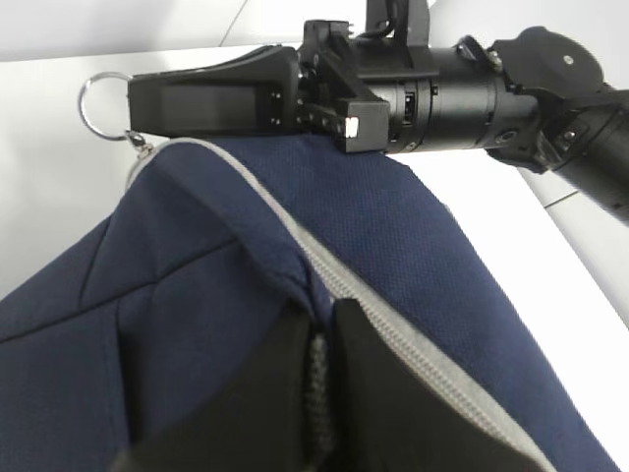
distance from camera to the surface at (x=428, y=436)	2.5 inches
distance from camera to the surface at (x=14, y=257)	11.6 inches
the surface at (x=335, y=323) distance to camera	4.1 inches
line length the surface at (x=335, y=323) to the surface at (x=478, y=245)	20.1 inches
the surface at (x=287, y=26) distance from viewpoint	21.6 inches
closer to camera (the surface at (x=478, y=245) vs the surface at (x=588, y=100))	the surface at (x=588, y=100)
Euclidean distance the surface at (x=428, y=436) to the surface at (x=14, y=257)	11.9 inches
